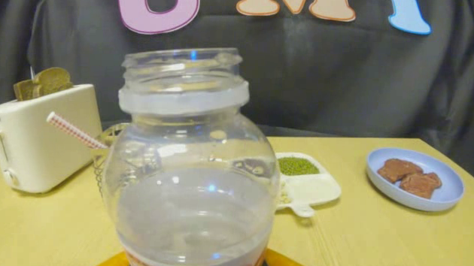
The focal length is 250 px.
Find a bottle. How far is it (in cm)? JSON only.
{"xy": [189, 180], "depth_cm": 7.3}
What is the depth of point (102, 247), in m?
0.228
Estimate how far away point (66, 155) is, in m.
0.369
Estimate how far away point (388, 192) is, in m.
0.261
